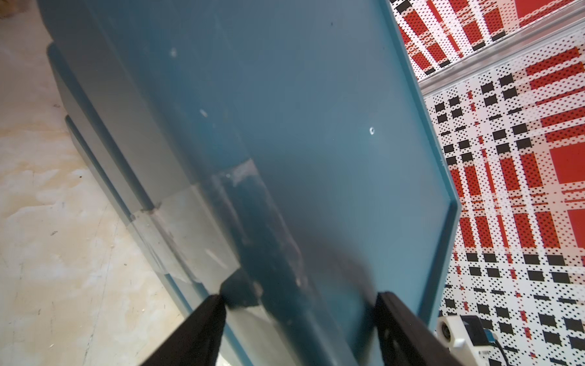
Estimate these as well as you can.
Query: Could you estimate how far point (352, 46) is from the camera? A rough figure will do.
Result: Roughly 5 inches from the viewpoint.
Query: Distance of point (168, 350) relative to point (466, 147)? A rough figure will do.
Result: Close to 28 inches.
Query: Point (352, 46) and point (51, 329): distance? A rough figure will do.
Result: roughly 12 inches
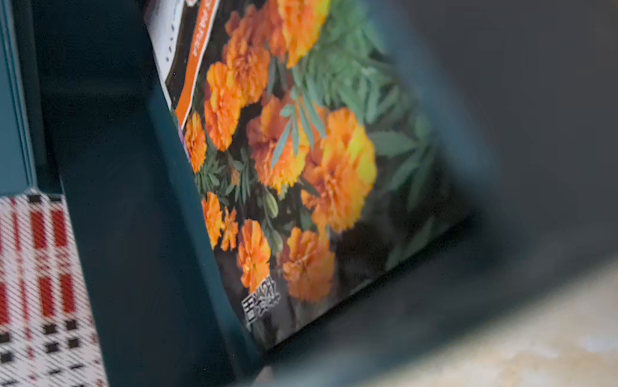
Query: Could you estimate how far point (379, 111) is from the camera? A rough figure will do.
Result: Roughly 4 inches from the viewpoint.
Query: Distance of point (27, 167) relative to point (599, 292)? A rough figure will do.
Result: Close to 9 inches.
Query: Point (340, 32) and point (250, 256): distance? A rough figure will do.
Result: roughly 3 inches
